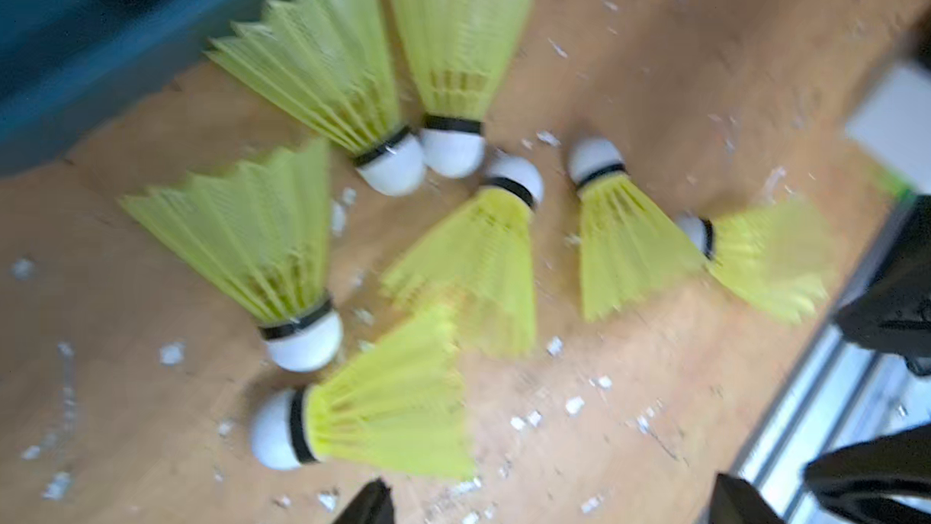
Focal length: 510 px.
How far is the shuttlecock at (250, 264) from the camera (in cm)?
18.1
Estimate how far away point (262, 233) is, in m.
0.17
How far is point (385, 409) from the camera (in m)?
0.19
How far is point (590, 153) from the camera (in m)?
0.25
